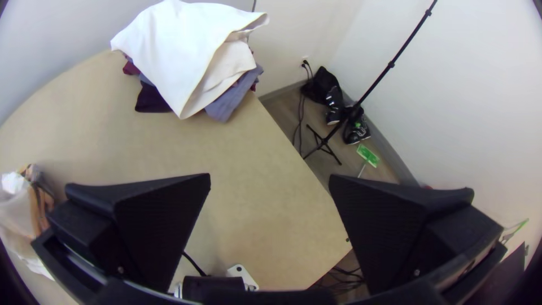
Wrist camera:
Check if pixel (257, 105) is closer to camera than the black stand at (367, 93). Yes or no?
Yes.
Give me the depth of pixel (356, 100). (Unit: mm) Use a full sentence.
From where the picture was taken, pixel (356, 100) is about 1683mm away.
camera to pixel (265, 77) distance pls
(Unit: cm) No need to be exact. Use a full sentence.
The camera sees pixel (265, 77) at a depth of 127cm.
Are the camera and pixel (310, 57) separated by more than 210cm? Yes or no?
No.
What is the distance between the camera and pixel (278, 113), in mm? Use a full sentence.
Seen from the camera, pixel (278, 113) lies at a depth of 1553mm.
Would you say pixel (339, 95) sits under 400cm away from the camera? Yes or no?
Yes.
